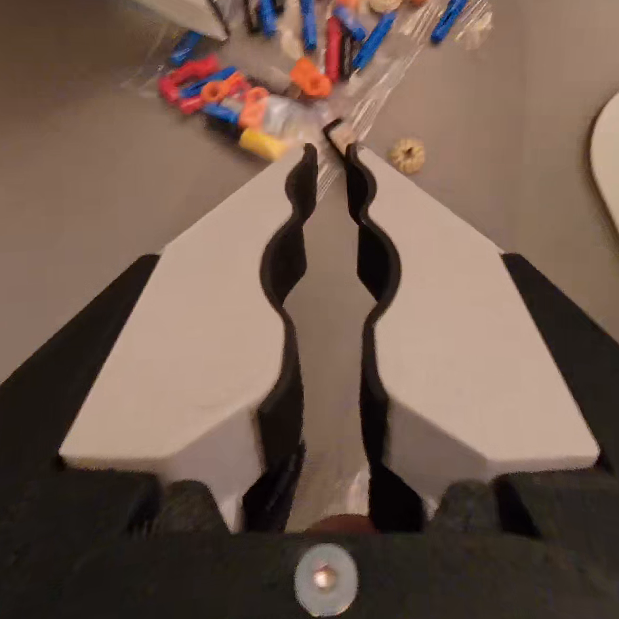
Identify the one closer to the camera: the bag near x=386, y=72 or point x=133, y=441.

point x=133, y=441

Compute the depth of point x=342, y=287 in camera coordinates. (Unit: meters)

0.20

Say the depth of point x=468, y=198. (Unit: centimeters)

20

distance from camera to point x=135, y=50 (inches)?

8

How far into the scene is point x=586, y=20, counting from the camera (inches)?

7

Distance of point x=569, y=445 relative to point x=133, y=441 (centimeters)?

5

